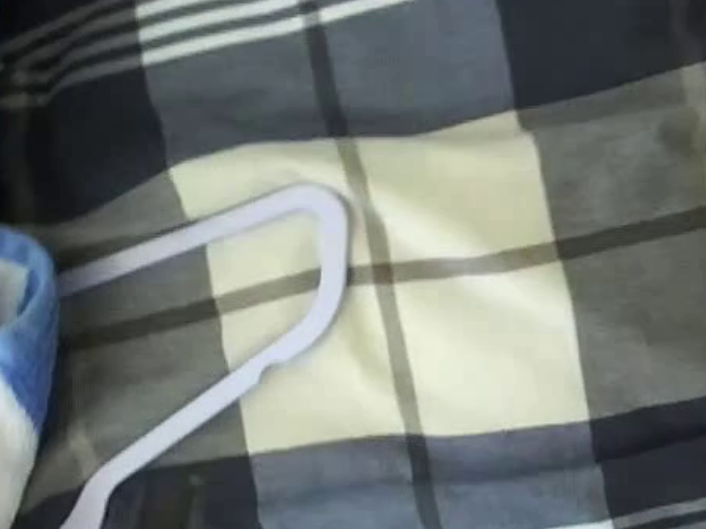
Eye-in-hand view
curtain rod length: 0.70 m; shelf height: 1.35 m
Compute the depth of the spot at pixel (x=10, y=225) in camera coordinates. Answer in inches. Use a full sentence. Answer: Looking through the camera, the spot at pixel (x=10, y=225) is about 21.3 inches away.
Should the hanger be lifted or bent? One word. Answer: lifted
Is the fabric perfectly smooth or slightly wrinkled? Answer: slightly wrinkled
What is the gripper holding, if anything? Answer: nothing that can be seen
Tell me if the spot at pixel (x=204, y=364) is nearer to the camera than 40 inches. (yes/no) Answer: Yes.
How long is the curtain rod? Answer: 0.70 m
